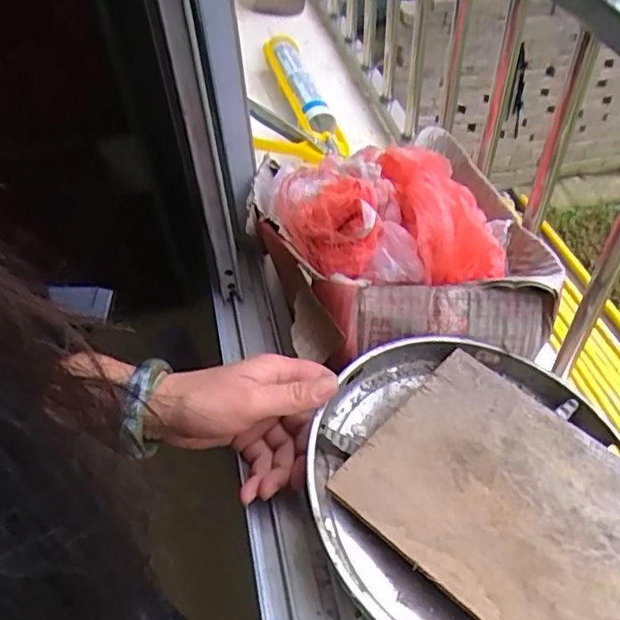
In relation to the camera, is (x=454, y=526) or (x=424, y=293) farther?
(x=424, y=293)

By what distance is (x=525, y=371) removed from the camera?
0.470 metres

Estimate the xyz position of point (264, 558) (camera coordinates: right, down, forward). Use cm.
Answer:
(-3.1, 16.8, 40.5)

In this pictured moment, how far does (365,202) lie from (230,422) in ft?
0.643

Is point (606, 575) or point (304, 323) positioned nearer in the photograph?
point (606, 575)

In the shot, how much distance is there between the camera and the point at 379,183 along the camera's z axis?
498 mm

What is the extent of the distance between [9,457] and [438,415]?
0.296 meters

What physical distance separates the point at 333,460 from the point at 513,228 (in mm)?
264

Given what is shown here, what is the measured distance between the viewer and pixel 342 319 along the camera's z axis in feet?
1.475

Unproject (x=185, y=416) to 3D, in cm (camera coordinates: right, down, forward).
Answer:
(-7.8, 6.7, 37.7)

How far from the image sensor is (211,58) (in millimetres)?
458

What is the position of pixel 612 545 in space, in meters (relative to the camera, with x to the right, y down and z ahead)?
(0.186, 0.145, 0.366)

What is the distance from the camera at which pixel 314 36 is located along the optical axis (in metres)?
1.053

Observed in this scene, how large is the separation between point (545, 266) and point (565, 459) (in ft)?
0.551

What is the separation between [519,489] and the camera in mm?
387

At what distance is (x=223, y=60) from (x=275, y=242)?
146 mm

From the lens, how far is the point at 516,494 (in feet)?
1.260

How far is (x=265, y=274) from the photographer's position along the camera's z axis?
585 mm

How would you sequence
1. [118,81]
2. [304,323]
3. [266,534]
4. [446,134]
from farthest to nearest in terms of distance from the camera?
[118,81] > [446,134] > [304,323] > [266,534]

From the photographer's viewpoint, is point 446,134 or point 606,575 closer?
point 606,575

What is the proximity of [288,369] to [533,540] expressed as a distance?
0.187 m

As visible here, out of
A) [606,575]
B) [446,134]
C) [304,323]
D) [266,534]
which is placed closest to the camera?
[606,575]

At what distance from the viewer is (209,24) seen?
441 millimetres
